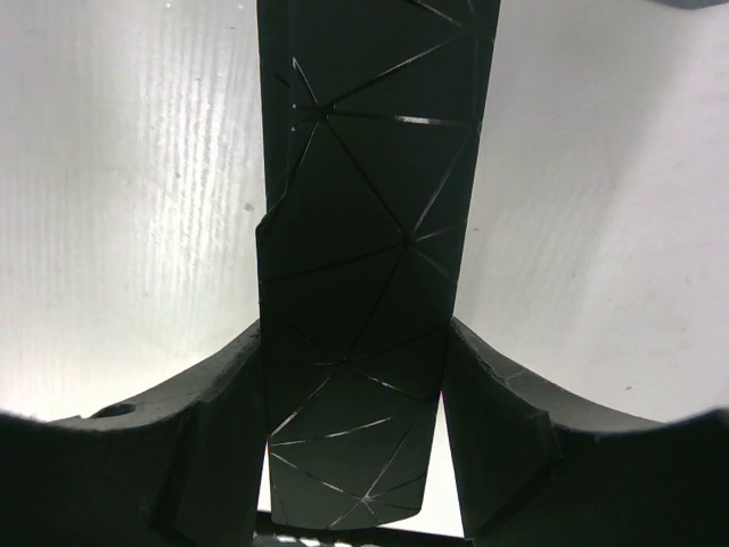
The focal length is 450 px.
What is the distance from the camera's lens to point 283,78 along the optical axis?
101 millimetres

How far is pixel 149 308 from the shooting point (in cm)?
17.6

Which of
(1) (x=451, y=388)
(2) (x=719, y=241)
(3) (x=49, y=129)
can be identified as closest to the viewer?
(1) (x=451, y=388)

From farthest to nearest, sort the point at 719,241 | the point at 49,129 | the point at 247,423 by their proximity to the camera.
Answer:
the point at 719,241 → the point at 49,129 → the point at 247,423

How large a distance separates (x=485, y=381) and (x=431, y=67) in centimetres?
7.2

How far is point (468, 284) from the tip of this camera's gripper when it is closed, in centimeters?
5.4

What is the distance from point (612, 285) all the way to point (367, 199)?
0.12 metres

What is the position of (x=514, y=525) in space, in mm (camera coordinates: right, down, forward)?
(27, 45, 78)

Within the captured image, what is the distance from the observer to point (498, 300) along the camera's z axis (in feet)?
0.59

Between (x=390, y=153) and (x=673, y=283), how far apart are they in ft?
0.48

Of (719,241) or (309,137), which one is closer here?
(309,137)

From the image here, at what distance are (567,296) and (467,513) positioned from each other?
107mm

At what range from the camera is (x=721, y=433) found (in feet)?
0.12

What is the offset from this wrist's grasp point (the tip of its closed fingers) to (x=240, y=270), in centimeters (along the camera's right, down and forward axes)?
(-4.6, -1.9, 2.3)

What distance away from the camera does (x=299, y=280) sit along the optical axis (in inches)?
4.71

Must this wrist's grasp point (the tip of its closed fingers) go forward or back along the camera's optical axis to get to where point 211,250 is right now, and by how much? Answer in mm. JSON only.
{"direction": "forward", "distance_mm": 19}

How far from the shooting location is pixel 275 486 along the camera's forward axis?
14.6cm

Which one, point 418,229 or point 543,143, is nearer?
point 418,229

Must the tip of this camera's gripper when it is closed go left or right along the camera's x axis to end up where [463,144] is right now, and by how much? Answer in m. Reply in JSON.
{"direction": "right", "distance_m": 0.026}

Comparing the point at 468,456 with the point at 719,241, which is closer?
the point at 468,456

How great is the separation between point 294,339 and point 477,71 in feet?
0.28

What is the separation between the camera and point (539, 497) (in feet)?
0.22

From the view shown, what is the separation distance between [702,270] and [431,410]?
0.430 feet

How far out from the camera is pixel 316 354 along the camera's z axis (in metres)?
0.13

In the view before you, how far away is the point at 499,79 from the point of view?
0.15 meters

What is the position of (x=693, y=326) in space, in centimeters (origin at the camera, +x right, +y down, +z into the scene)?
(14.2, 2.2, 19.0)

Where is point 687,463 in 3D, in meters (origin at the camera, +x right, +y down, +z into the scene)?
(0.030, 0.017, 0.040)
